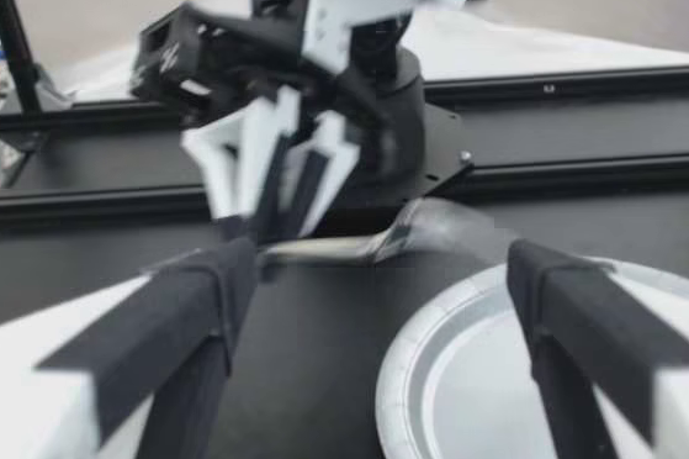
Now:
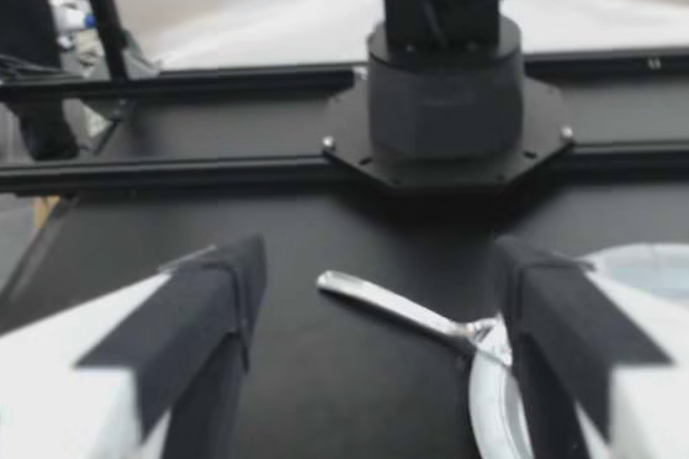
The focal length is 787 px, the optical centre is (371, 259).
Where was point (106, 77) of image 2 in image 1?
[18, 109]
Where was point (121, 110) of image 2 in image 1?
[34, 142]
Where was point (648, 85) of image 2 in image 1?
[543, 109]
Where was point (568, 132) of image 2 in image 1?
[468, 156]
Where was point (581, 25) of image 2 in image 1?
[481, 53]
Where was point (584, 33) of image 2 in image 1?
[484, 61]
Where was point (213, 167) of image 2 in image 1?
[128, 196]
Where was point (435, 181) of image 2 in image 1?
[343, 205]
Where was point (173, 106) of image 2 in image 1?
[87, 137]
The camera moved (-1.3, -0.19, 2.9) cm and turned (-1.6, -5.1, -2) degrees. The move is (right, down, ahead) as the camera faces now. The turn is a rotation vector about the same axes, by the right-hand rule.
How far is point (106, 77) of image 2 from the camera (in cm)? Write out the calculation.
Match in image 1: (18, 109)
Lens distortion: small
Corrected for the turn = (18, 109) rotated by (1.6, 5.1, 2) degrees = (103, 81)
Shift in y = 81 − 77 = 4 px, too small to triangulate
Estimated depth ≈ 77.4 cm
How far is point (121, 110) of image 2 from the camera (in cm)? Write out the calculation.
Match in image 1: (34, 142)
Lens distortion: small
Corrected for the turn = (34, 142) rotated by (1.6, 5.1, 2) degrees = (117, 113)
Shift in x = 117 − 121 = -4 px, too small to triangulate
Estimated depth ≈ 75.6 cm
